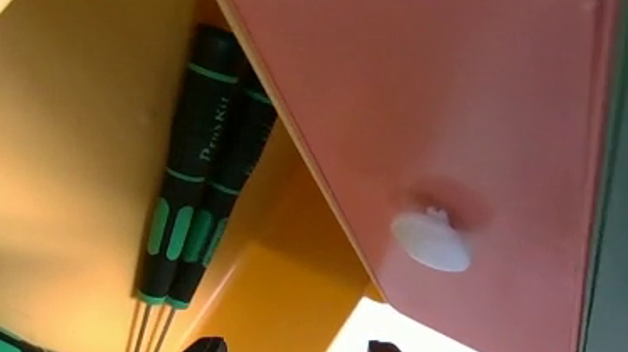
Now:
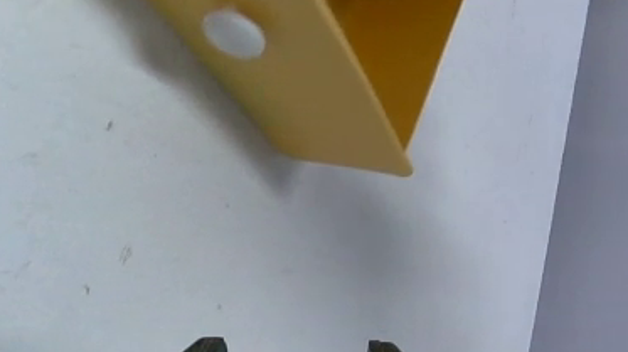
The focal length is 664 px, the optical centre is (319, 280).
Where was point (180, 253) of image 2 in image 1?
out of view
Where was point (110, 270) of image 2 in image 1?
out of view
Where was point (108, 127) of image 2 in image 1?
out of view
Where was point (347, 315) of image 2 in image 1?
out of view
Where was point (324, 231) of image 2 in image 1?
out of view
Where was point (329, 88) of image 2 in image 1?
out of view
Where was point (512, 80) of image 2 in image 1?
hidden
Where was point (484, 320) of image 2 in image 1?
out of view
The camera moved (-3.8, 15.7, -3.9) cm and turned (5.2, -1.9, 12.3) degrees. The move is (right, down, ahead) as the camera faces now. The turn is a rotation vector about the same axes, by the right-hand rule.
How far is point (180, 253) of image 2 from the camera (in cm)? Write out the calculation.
Match in image 1: out of view, so can't triangulate
Depth ≈ 25.9 cm
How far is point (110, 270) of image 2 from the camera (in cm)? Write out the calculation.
Match in image 1: out of view, so can't triangulate
Depth ≈ 23.1 cm
